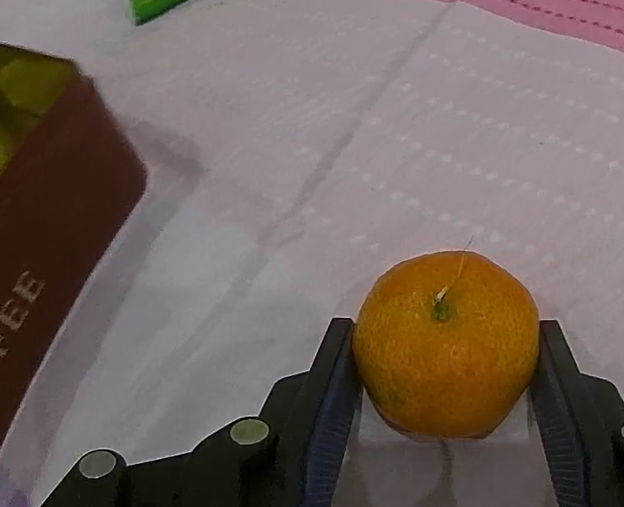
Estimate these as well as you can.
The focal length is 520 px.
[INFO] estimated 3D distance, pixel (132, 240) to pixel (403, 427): 4.4 in
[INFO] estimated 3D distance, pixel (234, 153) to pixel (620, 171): 5.1 in
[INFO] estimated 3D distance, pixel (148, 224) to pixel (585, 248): 5.5 in
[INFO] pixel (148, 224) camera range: 6.8 in
